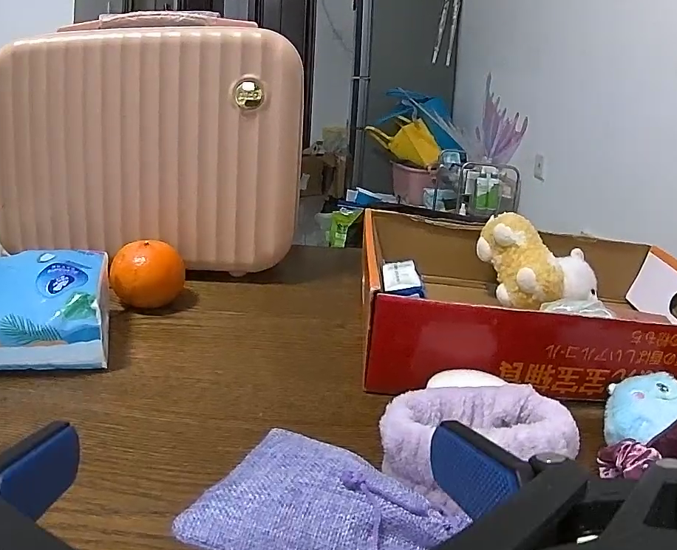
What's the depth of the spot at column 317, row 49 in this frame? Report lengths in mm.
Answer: 4455 millimeters
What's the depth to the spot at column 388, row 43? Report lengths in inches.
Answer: 112.4 inches
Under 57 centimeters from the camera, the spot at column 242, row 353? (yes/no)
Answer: Yes
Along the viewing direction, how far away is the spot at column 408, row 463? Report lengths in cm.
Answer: 24.0 centimeters
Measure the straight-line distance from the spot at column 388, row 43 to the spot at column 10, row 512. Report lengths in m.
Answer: 3.095 meters
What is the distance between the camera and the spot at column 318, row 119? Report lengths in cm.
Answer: 466.7 centimeters
